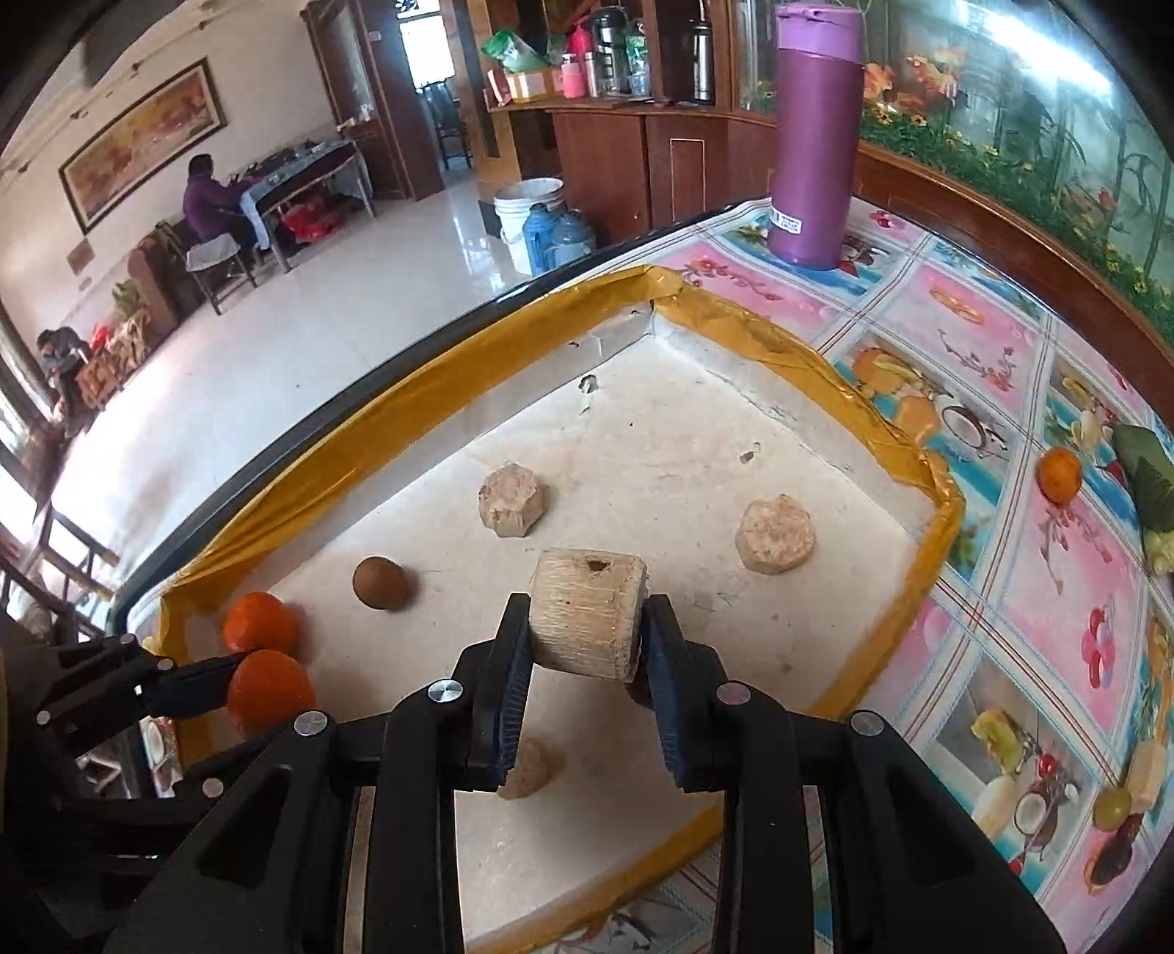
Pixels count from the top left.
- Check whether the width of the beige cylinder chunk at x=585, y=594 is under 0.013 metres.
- No
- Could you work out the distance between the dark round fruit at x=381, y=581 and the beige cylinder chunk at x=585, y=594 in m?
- Around 0.092 metres
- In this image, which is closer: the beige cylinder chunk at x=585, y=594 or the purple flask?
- The beige cylinder chunk
